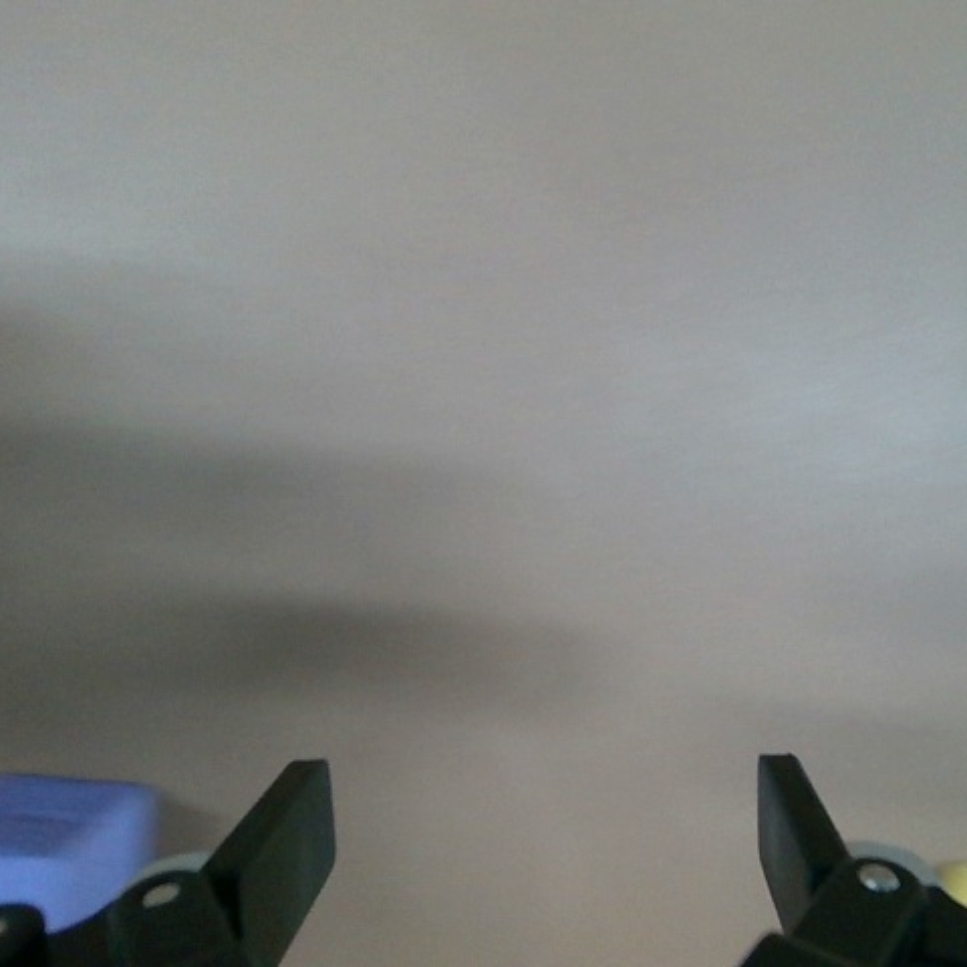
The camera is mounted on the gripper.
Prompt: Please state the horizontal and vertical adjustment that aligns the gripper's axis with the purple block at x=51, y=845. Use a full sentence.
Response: The horizontal and vertical correction to target the purple block at x=51, y=845 is 18.1cm left and 7.9cm down.

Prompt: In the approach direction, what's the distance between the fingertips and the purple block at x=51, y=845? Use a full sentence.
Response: Along the gripper's pointing direction, the purple block at x=51, y=845 lies ahead of the fingertips by 10.2cm.

